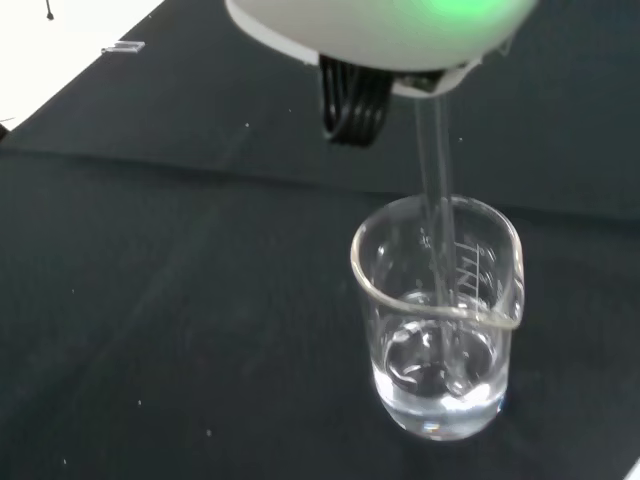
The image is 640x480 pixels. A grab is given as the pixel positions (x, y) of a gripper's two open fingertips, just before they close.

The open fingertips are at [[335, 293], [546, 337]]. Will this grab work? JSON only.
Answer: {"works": true}

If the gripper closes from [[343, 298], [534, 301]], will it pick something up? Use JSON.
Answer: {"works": true}

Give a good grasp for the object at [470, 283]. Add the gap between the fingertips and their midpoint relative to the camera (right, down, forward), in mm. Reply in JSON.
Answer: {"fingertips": [[334, 295], [543, 293]], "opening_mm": 89, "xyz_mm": [49, 24, 267]}

